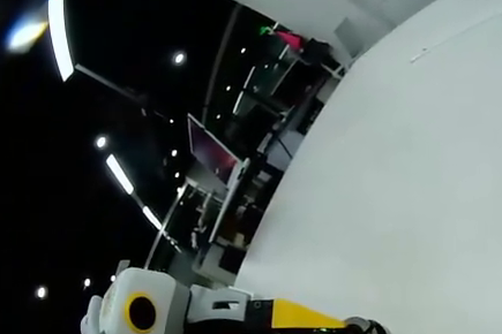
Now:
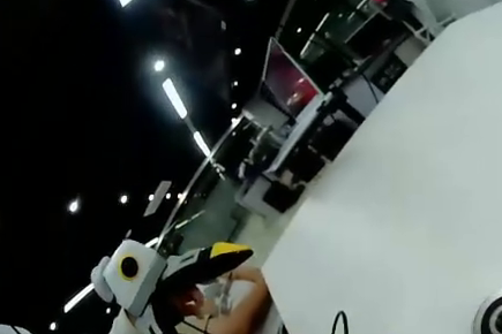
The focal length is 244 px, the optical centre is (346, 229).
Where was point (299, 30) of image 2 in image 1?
[228, 88]
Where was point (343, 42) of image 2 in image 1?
[269, 94]
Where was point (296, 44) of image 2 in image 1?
[227, 103]
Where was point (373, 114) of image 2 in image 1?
[289, 170]
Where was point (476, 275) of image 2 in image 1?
[345, 307]
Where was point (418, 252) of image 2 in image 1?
[309, 296]
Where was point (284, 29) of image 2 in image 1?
[213, 91]
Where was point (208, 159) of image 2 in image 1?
[161, 232]
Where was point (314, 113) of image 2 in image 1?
[236, 181]
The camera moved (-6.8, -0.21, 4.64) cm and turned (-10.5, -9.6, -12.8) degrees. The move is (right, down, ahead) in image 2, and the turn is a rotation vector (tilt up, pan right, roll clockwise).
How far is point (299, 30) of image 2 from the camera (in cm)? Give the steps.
In image 1: (228, 88)
Lens distortion: too large to triangulate
Depth ≈ 276.0 cm
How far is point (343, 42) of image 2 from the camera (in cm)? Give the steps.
In image 1: (269, 94)
Lens distortion: too large to triangulate
Depth ≈ 263.4 cm
